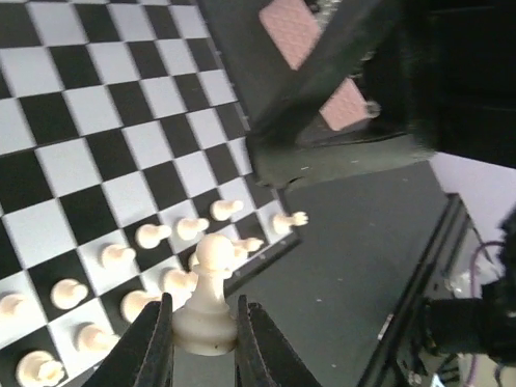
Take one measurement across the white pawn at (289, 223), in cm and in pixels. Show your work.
Actual span ≈ 3.0 cm
Edges: (272, 225), (307, 221)
Apparent span = √((307 - 272)² + (225 - 221)²) = 35 px
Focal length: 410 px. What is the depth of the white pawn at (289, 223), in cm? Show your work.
Distance = focal length × actual span / apparent span = 410 × 3.0 / 35 = 35.1 cm
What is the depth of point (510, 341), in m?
0.399
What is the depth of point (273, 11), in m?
0.454
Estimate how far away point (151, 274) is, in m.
0.265
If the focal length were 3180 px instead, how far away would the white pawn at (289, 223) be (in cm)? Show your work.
Distance = focal length × actual span / apparent span = 3180 × 3.0 / 35 = 272.6 cm
